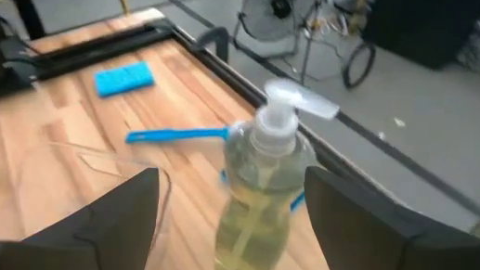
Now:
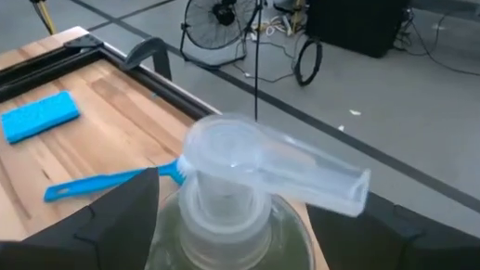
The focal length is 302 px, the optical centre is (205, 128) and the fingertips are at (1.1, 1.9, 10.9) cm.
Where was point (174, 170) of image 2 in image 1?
[225, 133]
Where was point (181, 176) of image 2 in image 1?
[230, 137]
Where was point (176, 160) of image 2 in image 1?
[227, 128]
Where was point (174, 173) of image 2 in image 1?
[225, 135]
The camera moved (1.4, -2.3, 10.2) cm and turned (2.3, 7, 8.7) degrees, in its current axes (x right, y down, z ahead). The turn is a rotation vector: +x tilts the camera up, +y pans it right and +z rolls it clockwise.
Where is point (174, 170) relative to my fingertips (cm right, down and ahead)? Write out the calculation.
Same point in image 1: (225, 133)
Lens distortion: small
Corrected for the turn = (225, 133) rotated by (-2.3, -7, -8.7) degrees = (190, 145)
Shift in y = 145 - 170 = -25 px
Pixels from centre = 145 - 128 = 17 px
Depth = (focal length * move down - pixels from centre * move ahead) / shift = (302 * (-2.3) - 17 * 10.2) / (-25) = (-694.6 - 173.4) / (-25) = -868 / (-25) = 34.7 cm
Right of the camera = (x - centre x) * depth / focal length = (174 - 205) * 34.7 / 302 = -3.6 cm
Down from the camera = (y - centre y) * depth / focal length = (170 - 128) * 34.7 / 302 = 4.8 cm
From the fingertips = (right, down, depth) - fingertips = (-3.6, 4.8, 34.7) - (1.1, 1.9, 10.9) = (-4.7, 2.9, 23.8) cm
If I closed now, would that point be between the fingertips? no
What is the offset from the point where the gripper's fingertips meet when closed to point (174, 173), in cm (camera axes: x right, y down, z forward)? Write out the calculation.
Same point in image 1: (225, 135)
Lens distortion: small
Corrected for the turn = (225, 135) rotated by (-2.3, -7, -8.7) degrees = (190, 147)
Shift in y = 147 - 173 = -26 px
Pixels from centre = 147 - 128 = 19 px
Depth = (focal length * move down - pixels from centre * move ahead) / shift = (302 * (-2.3) - 19 * 10.2) / (-26) = (-694.6 - 193.8) / (-26) = -888.4 / (-26) = 34.2 cm
Right of the camera = (x - centre x) * depth / focal length = (174 - 205) * 34.2 / 302 = -3.5 cm
Down from the camera = (y - centre y) * depth / focal length = (173 - 128) * 34.2 / 302 = 5.1 cm
From the fingertips = (right, down, depth) - fingertips = (-3.5, 5.1, 34.2) - (1.1, 1.9, 10.9) = (-4.6, 3.2, 23.3) cm
If I closed now, would that point be between the fingertips? no
